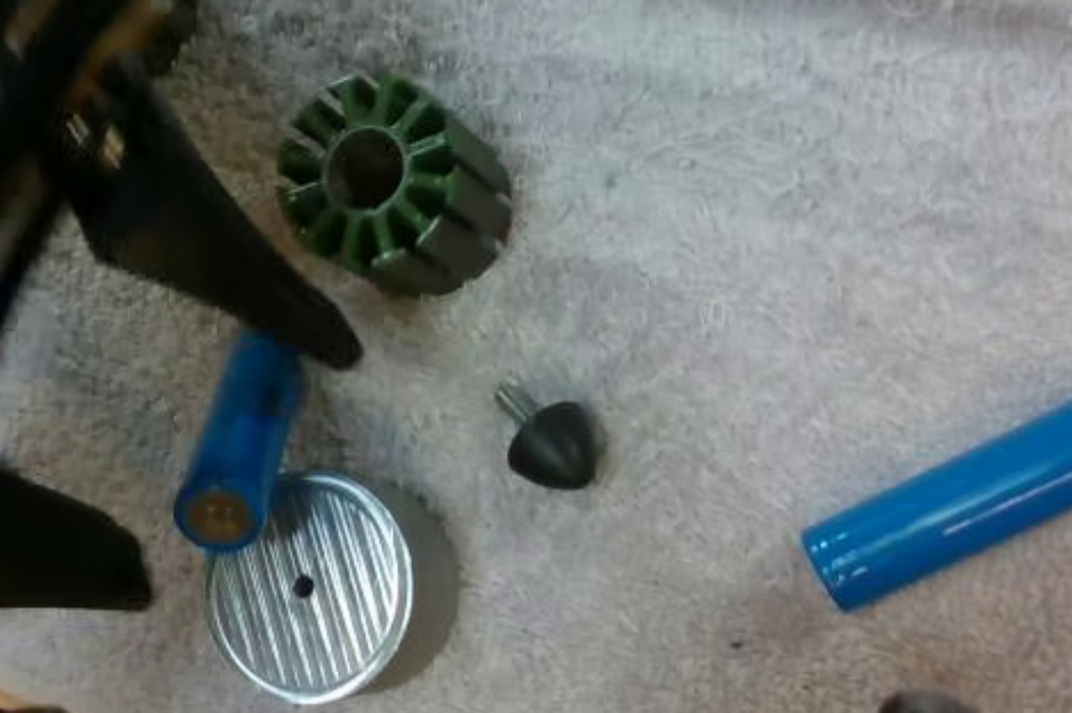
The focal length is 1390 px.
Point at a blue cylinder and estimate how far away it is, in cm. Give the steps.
Position in the image: (1052, 465)
Endpoints: (955, 459), (995, 541)
Apparent size = sqrt((995 - 955)^2 + (541 - 459)^2) = 91 px
Real size ≈ 1.7 cm
Depth = focal length * real size / apparent size = 1390 * 1.7 / 91 = 26.0 cm
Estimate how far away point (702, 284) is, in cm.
29.0
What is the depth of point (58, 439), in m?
0.341
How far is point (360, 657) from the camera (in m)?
0.279
